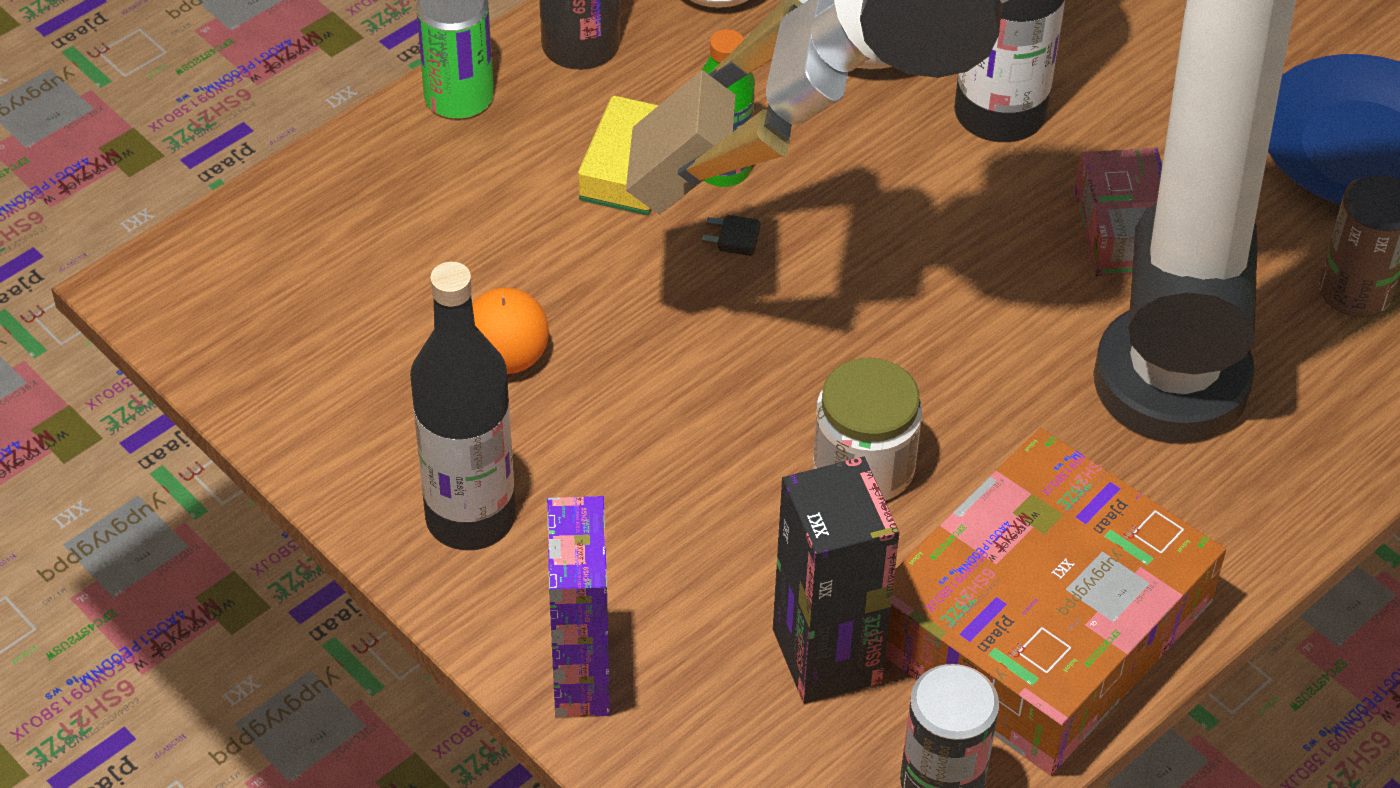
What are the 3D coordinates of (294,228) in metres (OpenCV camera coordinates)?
(-0.368, -0.150, 2.537)

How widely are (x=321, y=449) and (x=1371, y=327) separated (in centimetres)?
93.1

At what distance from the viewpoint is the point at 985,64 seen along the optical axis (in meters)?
2.549

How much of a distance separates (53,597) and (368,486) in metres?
1.019

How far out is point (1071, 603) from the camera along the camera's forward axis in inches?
86.54

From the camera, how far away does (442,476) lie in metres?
2.241

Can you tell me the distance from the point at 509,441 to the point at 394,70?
5.376 feet

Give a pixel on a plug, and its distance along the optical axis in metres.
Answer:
[734,234], 2.522 metres

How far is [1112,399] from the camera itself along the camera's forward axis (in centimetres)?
239.6

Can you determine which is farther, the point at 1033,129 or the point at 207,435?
the point at 1033,129

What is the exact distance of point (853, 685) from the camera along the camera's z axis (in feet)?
7.305

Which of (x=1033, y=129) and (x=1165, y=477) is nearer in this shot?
(x=1165, y=477)

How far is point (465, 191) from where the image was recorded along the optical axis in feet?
8.426

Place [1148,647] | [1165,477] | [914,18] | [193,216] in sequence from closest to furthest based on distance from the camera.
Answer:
1. [914,18]
2. [1148,647]
3. [1165,477]
4. [193,216]

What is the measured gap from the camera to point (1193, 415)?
237.1 centimetres

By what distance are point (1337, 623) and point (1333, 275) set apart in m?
0.884

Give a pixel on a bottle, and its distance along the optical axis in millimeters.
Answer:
(462, 422), 2181 millimeters

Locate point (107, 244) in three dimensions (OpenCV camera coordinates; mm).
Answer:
(-762, -192, 3589)

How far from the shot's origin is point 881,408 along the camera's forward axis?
2.289 meters
